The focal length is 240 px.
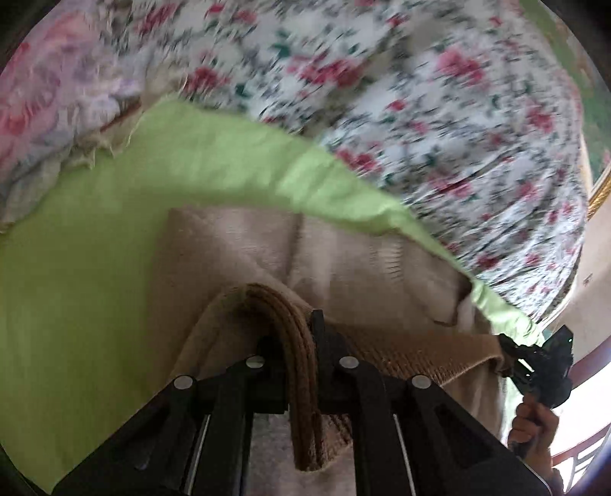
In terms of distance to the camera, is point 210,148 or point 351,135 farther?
point 351,135

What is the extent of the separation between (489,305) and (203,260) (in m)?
0.429

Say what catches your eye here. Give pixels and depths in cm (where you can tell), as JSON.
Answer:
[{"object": "brown ribbed hem", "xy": [412, 355]}, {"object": "green sheet", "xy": [96, 267]}, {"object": "fuzzy beige sweater", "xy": [344, 260], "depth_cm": 17.1}, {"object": "pink flowered cloth", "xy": [38, 95]}, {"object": "floral quilt", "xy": [420, 95], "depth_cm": 13.2}]

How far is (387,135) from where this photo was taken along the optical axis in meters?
0.161

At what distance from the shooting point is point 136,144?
0.109m

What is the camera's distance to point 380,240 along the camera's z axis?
196mm

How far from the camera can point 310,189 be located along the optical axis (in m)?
0.172

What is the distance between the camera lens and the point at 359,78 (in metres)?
0.139

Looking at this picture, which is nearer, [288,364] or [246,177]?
[288,364]

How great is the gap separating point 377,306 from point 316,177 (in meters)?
0.109

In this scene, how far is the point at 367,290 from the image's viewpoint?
0.560 ft

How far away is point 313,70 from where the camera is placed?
0.447 feet

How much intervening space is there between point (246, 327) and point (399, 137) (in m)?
0.173

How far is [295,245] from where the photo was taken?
0.509 ft

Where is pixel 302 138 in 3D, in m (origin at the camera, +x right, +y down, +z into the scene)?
(-0.001, -0.098, 0.178)

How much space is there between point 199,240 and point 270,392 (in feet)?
0.253

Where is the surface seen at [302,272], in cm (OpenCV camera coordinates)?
(0.0, 1.1, 15.0)

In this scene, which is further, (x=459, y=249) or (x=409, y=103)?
(x=459, y=249)
